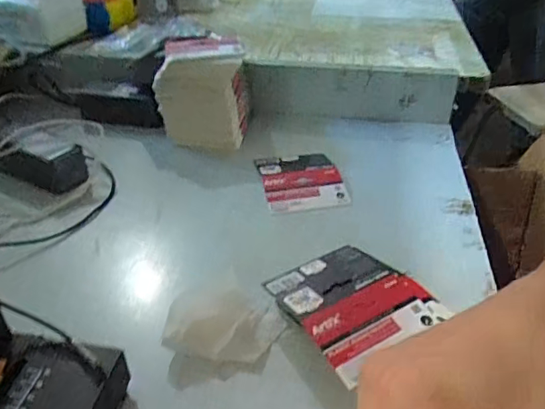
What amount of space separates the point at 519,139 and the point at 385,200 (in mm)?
760

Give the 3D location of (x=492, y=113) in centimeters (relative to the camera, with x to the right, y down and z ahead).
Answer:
(50.8, -21.0, 111.6)

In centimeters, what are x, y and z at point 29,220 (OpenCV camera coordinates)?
(-28.1, 1.9, 57.5)

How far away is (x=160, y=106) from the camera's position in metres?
0.706

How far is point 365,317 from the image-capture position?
15.45 inches

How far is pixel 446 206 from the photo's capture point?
0.588 meters

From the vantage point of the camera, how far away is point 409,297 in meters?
0.408

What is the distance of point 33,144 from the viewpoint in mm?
636

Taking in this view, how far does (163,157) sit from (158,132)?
7.6 centimetres

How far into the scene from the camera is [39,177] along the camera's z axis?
2.025 ft

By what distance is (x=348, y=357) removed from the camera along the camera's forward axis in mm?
363

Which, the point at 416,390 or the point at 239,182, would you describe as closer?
the point at 416,390

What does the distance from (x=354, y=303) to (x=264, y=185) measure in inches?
9.59

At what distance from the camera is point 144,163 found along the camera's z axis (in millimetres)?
664

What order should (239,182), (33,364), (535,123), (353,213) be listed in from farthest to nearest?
(535,123), (239,182), (353,213), (33,364)

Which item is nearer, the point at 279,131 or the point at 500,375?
the point at 500,375

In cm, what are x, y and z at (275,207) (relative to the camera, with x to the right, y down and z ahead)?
(0.3, 0.4, 58.2)

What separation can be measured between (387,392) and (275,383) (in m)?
0.242

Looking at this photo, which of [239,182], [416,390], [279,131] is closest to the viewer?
[416,390]

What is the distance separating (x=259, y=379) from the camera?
39.9 centimetres

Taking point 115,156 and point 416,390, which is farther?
point 115,156

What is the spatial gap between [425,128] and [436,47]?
9.11 inches

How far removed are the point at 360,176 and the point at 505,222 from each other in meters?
0.403
